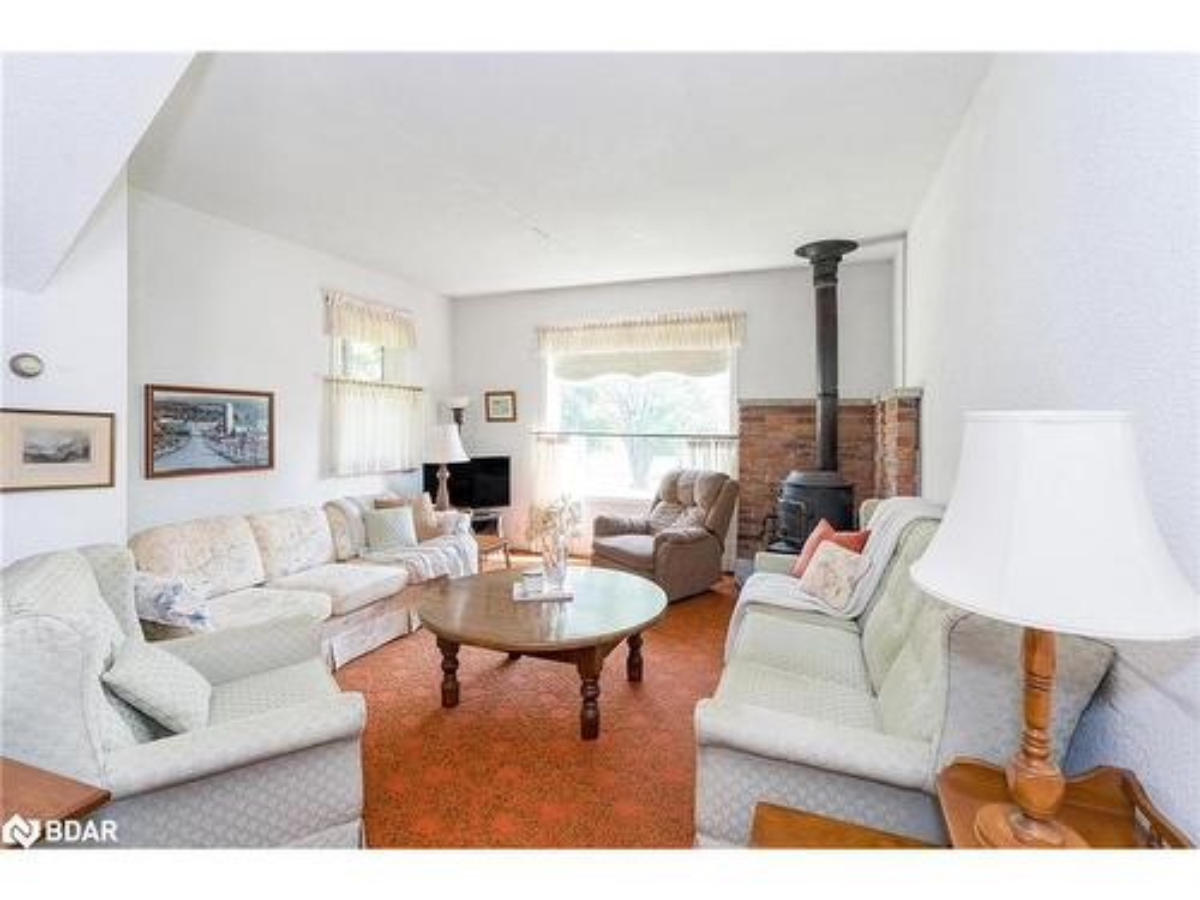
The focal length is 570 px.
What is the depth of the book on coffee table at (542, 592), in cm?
276.9
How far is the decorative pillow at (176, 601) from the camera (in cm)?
210.0
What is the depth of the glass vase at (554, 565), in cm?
289.8
